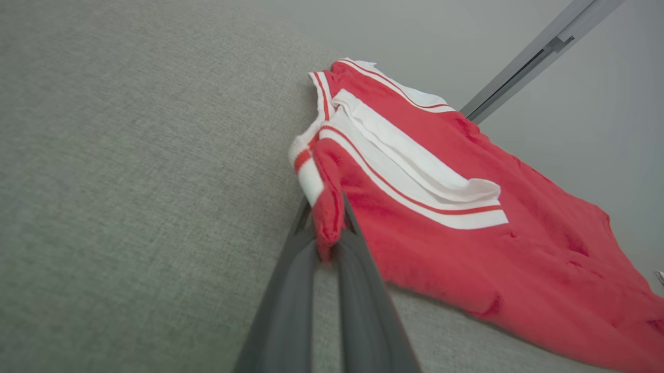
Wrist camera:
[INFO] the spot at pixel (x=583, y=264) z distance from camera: 0.208 m
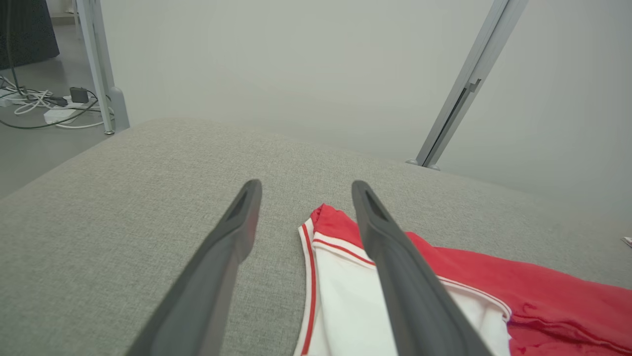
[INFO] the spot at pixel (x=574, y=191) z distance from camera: 0.714 m
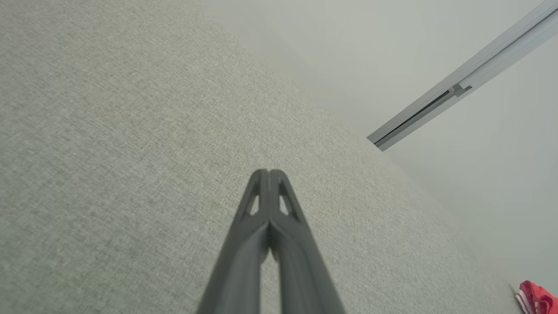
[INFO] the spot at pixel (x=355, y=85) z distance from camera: 0.700 m
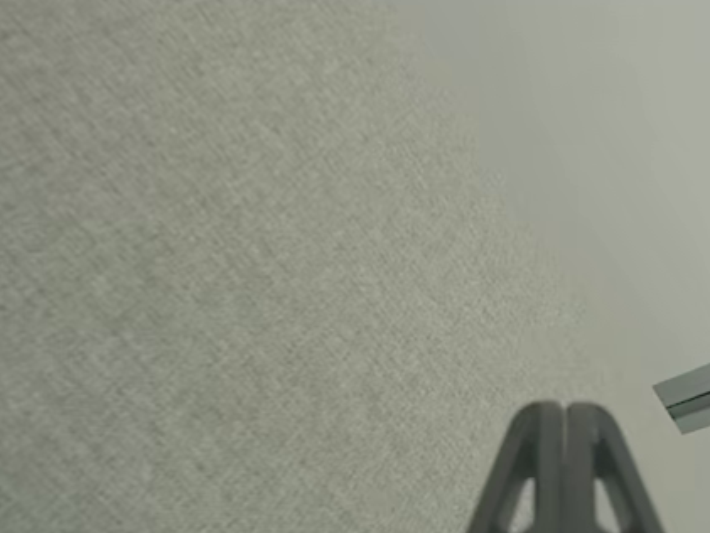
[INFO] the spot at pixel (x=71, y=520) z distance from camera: 0.167 m
